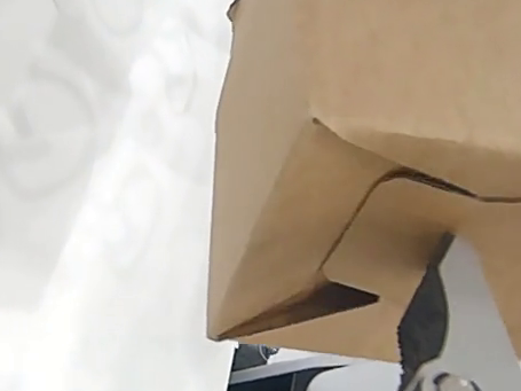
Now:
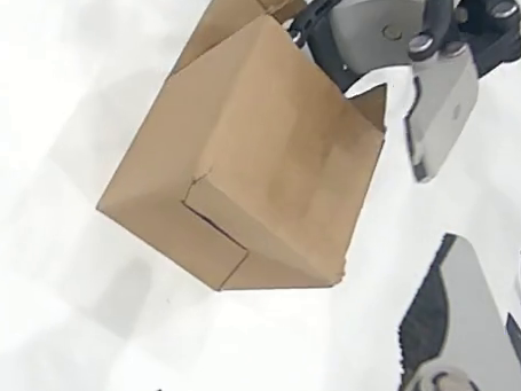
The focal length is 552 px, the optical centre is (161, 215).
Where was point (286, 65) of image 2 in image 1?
moved
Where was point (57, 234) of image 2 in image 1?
out of view
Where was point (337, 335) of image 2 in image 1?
out of view
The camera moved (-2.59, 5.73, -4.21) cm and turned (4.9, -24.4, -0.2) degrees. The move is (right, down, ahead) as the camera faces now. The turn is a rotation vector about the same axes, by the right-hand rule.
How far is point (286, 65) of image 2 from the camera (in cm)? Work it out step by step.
Same point in image 1: it moved, so can't triangulate
Depth ≈ 22.0 cm
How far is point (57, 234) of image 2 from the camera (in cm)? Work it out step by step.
Same point in image 1: out of view, so can't triangulate
Depth ≈ 24.0 cm
